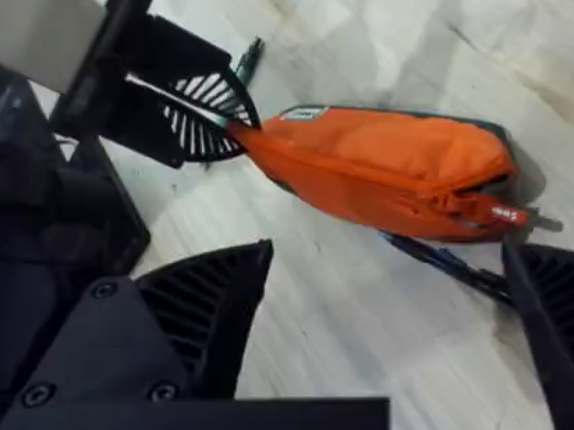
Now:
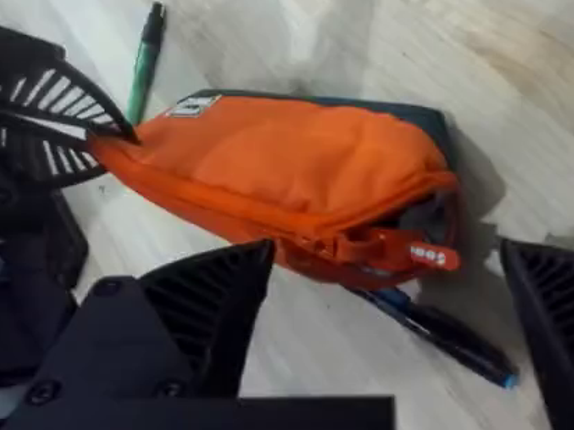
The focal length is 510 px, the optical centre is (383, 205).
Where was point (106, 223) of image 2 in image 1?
[173, 216]
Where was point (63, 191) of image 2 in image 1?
[129, 191]
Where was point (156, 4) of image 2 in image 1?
[257, 39]
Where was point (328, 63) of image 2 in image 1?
[410, 91]
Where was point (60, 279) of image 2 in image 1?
[117, 265]
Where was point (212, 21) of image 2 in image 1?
[307, 55]
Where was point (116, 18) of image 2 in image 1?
hidden
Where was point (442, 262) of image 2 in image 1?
[514, 218]
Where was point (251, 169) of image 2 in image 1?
[378, 149]
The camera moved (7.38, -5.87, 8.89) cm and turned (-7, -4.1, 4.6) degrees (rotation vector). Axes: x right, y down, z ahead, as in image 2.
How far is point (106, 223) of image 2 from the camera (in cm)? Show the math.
Same point in image 1: (173, 216)
Lens distortion: small
Without the rotation = (173, 216) rotated by (7, 4.1, -4.6) degrees = (213, 169)
Shift in x = 213 - 106 = 107 px
Pixels from centre = 213 - 383 = -170 px
Depth = (focal length * move right - pixels from centre * move ahead) / shift = (510 * 7.38 - (-170) * 8.89) / 107 = (3763.8 - (-1511.3)) / 107 = 5275.1 / 107 = 49.3 cm
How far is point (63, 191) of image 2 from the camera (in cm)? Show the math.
Same point in image 1: (129, 191)
Lens distortion: small
Without the rotation = (129, 191) rotated by (7, 4.1, -4.6) degrees = (168, 148)
Shift in x = 168 - 63 = 105 px
Pixels from centre = 168 - 383 = -215 px
Depth = (focal length * move right - pixels from centre * move ahead) / shift = (510 * 7.38 - (-215) * 8.89) / 105 = (3763.8 - (-1911.35)) / 105 = 5675.15 / 105 = 54.0 cm
